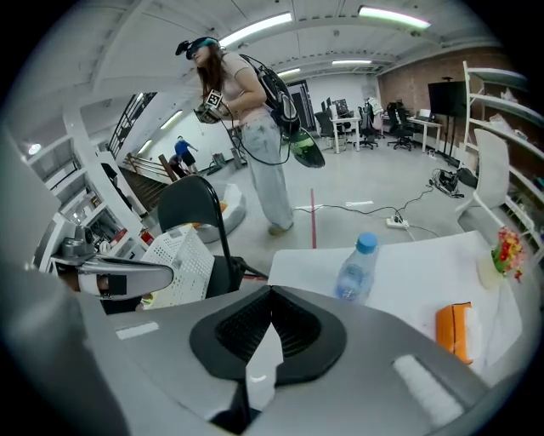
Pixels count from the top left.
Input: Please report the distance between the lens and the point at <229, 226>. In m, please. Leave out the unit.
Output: 1.374
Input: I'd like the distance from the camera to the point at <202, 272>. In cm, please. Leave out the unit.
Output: 46.5
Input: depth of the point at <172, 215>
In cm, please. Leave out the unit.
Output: 50.5
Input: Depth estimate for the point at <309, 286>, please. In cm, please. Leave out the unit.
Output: 35.5
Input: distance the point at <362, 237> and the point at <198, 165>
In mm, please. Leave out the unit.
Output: 5472
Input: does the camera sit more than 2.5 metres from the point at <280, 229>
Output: no
